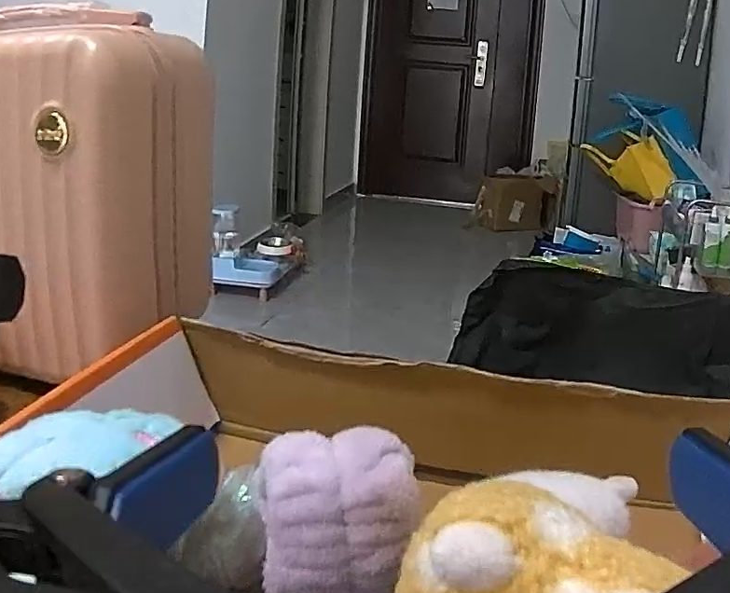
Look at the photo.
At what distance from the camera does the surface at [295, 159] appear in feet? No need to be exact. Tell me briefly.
The surface at [295, 159] sits 12 ft from the camera.
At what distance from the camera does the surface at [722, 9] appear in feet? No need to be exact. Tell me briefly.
The surface at [722, 9] sits 8 ft from the camera.
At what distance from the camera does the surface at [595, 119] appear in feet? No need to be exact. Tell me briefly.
The surface at [595, 119] sits 9 ft from the camera.
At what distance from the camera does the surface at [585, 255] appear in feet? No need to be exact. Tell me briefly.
The surface at [585, 255] sits 9 ft from the camera.
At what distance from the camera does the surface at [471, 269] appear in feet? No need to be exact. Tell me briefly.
The surface at [471, 269] sits 11 ft from the camera.
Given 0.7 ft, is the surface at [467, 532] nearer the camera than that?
Yep
